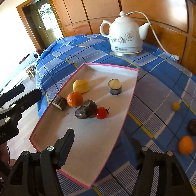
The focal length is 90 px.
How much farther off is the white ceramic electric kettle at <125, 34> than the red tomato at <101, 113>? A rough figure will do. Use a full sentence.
How much farther the white ceramic electric kettle at <125, 34> is than the red tomato at <101, 113> from the camera: 91 mm.

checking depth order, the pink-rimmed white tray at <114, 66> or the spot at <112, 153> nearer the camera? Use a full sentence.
For the pink-rimmed white tray at <114, 66> versus the spot at <112, 153>, closer to the camera is the spot at <112, 153>.

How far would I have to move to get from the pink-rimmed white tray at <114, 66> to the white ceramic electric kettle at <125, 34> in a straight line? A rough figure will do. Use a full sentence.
The straight-line distance between the pink-rimmed white tray at <114, 66> and the white ceramic electric kettle at <125, 34> is 151 mm.

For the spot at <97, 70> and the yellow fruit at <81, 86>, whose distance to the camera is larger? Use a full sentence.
As for the spot at <97, 70> and the yellow fruit at <81, 86>, the farther away is the spot at <97, 70>.

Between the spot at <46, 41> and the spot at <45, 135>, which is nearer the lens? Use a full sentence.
Of the spot at <45, 135> and the spot at <46, 41>, the one in front from the camera's view is the spot at <45, 135>.

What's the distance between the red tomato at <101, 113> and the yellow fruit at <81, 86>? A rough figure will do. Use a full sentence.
The segment joining the red tomato at <101, 113> and the yellow fruit at <81, 86> has a length of 102 mm.

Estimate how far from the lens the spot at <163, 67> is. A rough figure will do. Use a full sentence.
Looking through the camera, the spot at <163, 67> is about 266 mm away.

